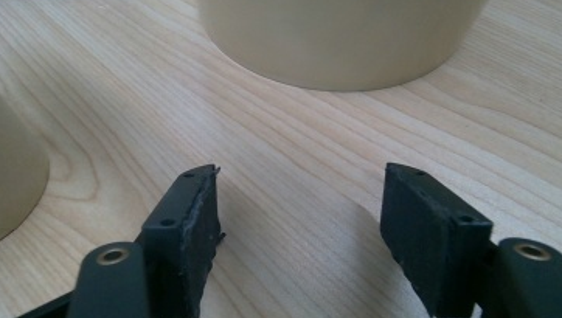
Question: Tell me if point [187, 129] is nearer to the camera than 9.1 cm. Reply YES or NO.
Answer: NO

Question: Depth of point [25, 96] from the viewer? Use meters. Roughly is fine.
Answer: Around 0.14 m.

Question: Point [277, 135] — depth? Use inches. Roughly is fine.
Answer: I'd say 5 in.

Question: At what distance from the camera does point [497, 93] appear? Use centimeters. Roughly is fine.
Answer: Approximately 14 cm.

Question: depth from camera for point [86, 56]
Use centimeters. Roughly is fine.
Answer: Roughly 15 cm from the viewpoint.

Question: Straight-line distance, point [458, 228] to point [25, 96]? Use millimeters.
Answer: Approximately 163 mm.

